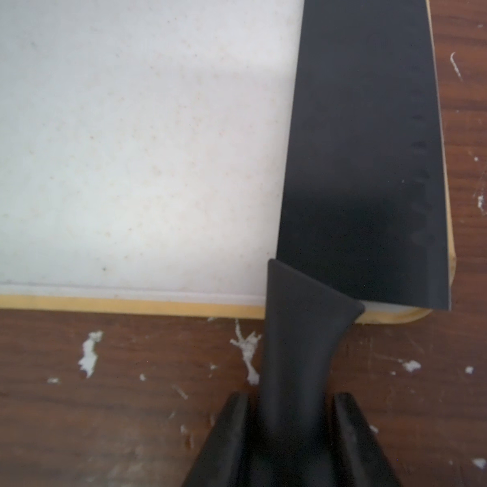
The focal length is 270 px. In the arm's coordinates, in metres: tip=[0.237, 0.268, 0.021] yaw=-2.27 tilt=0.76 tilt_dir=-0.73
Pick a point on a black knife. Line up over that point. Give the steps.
Black knife: at (360, 148)
Spot straight below the gripper: (279, 399)
Gap right in the picture ≈ 0.033 m
Gap up in the picture ≈ 0.089 m
Picture right, in the arm's axes = (cos(yaw), sin(yaw)) = (cos(-2.27), sin(-2.27)) = (-0.644, -0.765)
Picture up, in the arm's axes = (-sin(yaw), cos(yaw)) = (0.765, -0.644)
Move = gap right × picture right + gap up × picture up = 0.033 × (-0.644, -0.765) + 0.089 × (0.765, -0.644) = (0.047, -0.083) m
Target = tip + move = (0.237, 0.268) + (0.047, -0.083) = (0.284, 0.185) m
Distance to move = √(0.047² + (-0.083)²) = 0.095 m
Lined up before moving (within 0.02 m)? 0.095 ≥ 0.02, so no
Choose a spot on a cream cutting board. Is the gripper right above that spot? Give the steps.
Cream cutting board: at (90, 148)
Spot straight below the gripper: (279, 399)
Gap right in the picture ≈ -0.082 m
Gap up in the picture ≈ 0.091 m
Picture right, in the arm's axes = (cos(yaw), sin(yaw)) = (cos(-2.27), sin(-2.27)) = (-0.644, -0.765)
Picture up, in the arm's axes = (-sin(yaw), cos(yaw)) = (0.765, -0.644)
Move = gap right × picture right + gap up × picture up = -0.082 × (-0.644, -0.765) + 0.091 × (0.765, -0.644) = (0.122, 0.004) m
Target = tip + move = (0.237, 0.268) + (0.122, 0.004) = (0.359, 0.272) m
Distance to move = √(0.122² + 0.004²) = 0.122 m
Lined up (within 0.02 m)? 0.122 ≥ 0.02, so no
